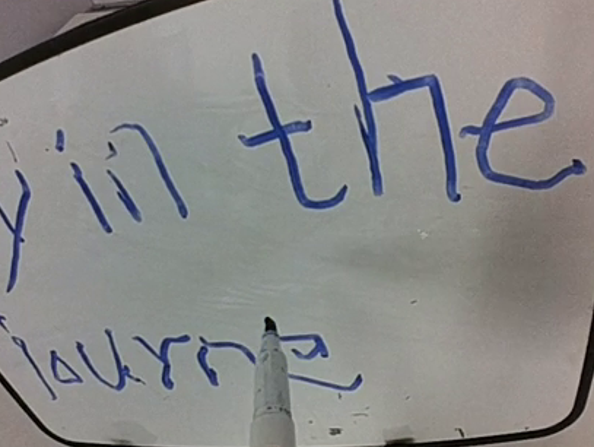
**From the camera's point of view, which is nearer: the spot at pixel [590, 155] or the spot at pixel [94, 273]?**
spot at pixel [590, 155]

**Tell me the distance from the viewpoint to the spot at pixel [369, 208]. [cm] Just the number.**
15.5

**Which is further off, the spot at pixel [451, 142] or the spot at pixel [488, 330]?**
spot at pixel [488, 330]

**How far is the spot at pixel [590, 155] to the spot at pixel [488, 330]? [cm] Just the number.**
7.4

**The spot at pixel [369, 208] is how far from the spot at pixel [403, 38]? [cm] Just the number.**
5.3

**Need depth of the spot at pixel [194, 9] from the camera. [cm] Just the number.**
13.0

